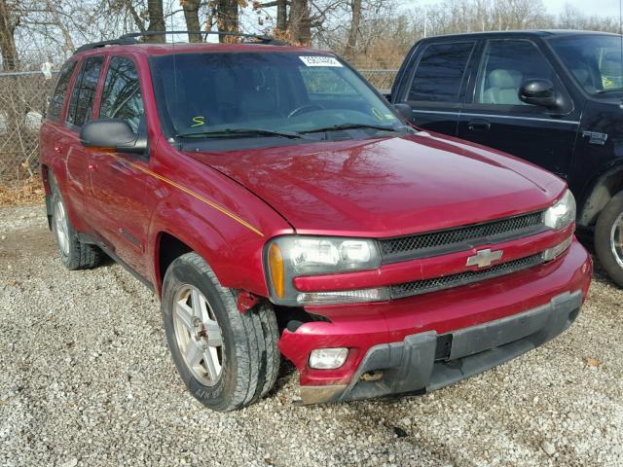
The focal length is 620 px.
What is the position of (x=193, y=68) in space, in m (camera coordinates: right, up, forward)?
(-0.71, 0.99, 3.71)

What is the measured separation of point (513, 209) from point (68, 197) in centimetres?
347

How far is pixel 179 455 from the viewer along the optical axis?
9.30 feet

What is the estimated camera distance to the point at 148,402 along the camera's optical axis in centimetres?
328

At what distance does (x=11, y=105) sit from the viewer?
8953mm

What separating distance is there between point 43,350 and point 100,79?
1.88 m

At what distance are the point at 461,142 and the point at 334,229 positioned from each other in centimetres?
174

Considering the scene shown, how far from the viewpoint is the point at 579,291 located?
3.10 metres

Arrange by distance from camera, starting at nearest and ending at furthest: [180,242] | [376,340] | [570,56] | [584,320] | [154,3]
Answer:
1. [376,340]
2. [180,242]
3. [584,320]
4. [570,56]
5. [154,3]

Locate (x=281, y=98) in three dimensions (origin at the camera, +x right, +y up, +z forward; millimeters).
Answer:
(-181, 822, 3785)

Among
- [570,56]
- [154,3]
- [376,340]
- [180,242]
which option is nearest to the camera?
[376,340]

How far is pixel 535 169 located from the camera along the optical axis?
11.1 feet

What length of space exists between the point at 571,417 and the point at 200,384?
6.13 feet

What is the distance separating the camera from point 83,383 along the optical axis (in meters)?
3.48

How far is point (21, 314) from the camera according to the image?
4.52m

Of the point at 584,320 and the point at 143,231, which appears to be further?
the point at 584,320

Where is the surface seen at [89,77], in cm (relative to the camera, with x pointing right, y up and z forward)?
(-166, 116, 462)

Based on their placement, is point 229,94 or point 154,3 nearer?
point 229,94

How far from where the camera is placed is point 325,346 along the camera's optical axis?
8.14 feet

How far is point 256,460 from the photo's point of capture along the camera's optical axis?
9.18 feet

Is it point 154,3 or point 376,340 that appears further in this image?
point 154,3

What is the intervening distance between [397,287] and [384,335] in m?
0.23

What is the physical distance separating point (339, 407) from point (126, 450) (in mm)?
1061
